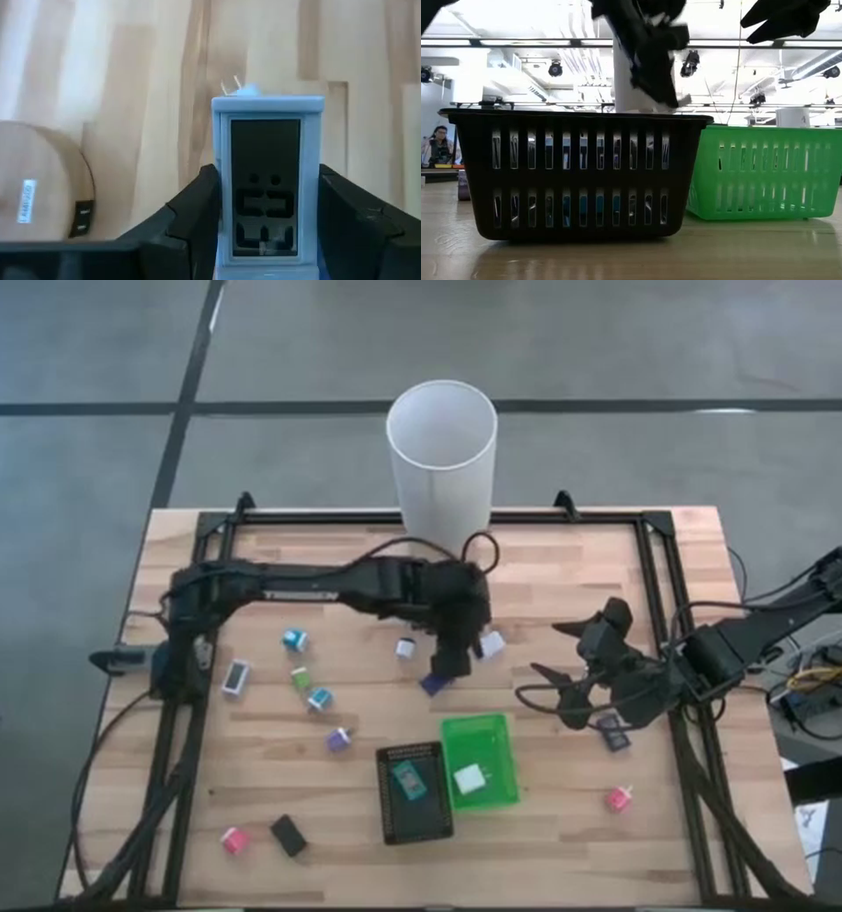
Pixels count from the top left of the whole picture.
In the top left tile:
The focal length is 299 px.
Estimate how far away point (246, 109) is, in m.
0.09
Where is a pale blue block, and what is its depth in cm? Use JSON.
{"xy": [267, 191], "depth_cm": 9.5}
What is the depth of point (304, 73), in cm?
25.3
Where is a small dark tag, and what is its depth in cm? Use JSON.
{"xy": [82, 217], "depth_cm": 23.6}
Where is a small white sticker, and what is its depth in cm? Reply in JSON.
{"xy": [26, 200], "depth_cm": 22.7}
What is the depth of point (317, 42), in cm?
25.6
